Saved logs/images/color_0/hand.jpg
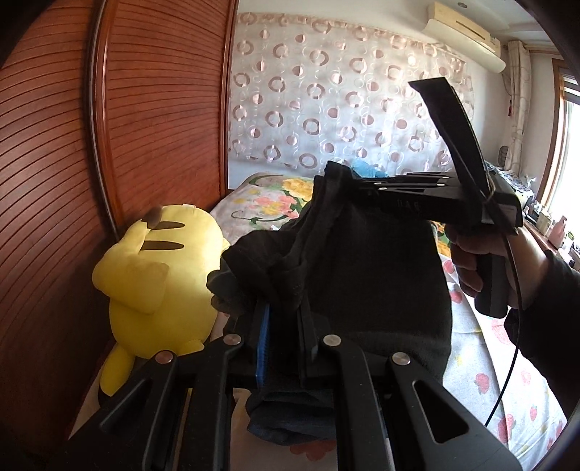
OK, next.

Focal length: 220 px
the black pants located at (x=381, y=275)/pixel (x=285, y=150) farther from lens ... pixel (x=285, y=150)
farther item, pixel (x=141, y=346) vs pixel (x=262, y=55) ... pixel (x=262, y=55)
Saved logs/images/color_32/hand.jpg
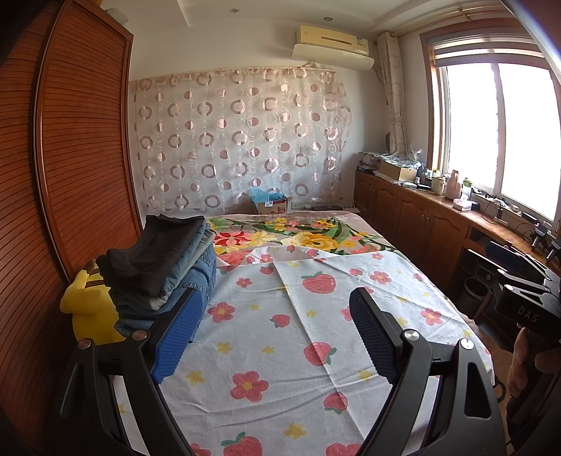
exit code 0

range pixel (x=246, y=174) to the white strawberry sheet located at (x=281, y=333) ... 196.7 centimetres
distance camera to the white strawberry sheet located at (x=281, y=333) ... 34.9 centimetres
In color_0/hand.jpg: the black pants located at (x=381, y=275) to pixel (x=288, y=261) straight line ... 7.7 centimetres
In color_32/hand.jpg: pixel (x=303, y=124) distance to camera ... 200.1 centimetres
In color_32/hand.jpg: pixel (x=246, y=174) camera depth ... 212.4 centimetres
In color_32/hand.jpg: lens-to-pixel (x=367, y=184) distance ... 209.3 centimetres
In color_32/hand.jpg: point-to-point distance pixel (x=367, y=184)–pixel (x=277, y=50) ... 173.1 centimetres
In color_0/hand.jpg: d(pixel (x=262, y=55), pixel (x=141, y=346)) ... 209.1 centimetres
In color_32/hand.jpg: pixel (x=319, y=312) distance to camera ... 39.4 centimetres
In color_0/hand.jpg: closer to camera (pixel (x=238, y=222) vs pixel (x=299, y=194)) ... pixel (x=238, y=222)
